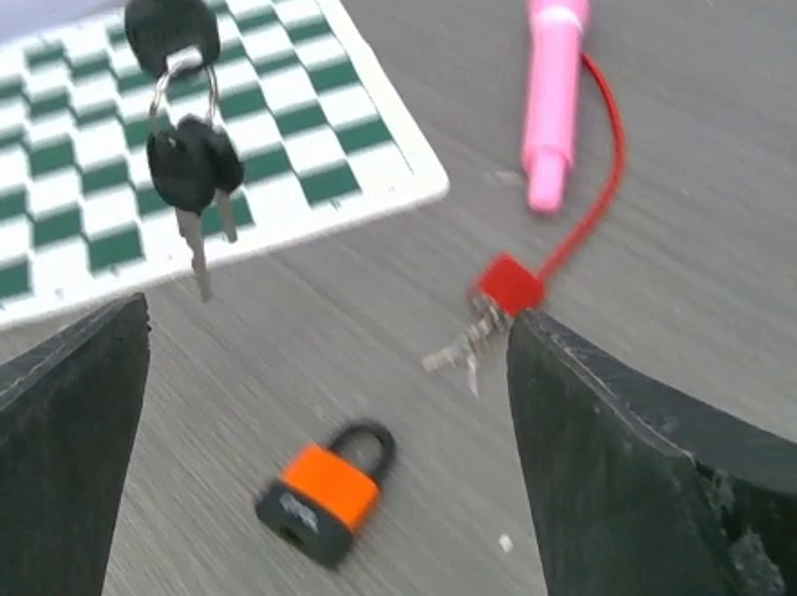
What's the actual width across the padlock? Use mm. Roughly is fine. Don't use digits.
forty-two millimetres
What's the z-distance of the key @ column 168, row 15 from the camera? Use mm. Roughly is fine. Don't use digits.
one hundred eighty-eight millimetres
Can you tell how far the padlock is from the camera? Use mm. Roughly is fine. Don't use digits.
three hundred fifty-five millimetres
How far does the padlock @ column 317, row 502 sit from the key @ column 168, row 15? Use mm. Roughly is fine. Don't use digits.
two hundred forty-four millimetres
